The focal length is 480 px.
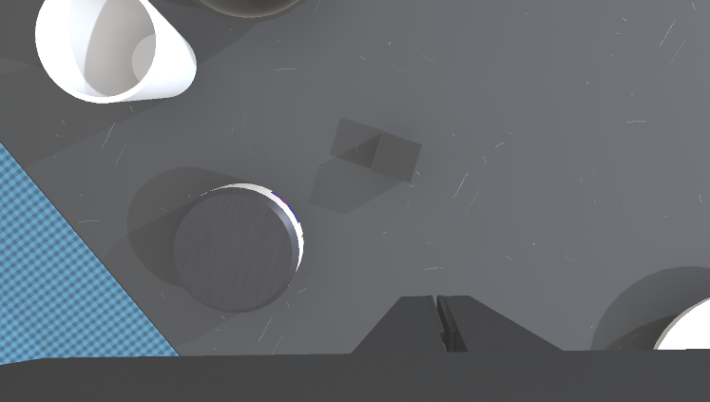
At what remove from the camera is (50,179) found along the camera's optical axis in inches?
13.61

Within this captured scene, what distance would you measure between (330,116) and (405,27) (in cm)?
8.0

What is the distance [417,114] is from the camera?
0.339 m

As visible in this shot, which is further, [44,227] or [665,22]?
[44,227]

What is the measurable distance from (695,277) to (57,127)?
1.551ft

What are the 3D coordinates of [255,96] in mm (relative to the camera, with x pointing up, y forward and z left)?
(73, 338, 70)

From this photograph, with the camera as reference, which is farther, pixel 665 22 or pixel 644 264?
pixel 644 264

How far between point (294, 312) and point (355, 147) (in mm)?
129

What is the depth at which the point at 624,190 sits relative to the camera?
34.5 cm

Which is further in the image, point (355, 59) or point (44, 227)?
point (44, 227)

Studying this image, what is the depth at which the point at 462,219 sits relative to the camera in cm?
34.9

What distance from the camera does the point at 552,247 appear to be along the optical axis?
0.351 metres

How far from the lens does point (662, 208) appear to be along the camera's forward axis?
1.139ft

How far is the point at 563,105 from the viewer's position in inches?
13.30

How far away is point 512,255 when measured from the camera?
0.352m

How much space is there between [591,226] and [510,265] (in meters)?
0.065

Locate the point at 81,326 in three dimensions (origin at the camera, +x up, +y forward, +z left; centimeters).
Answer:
(-30.3, 118.4, 66.1)
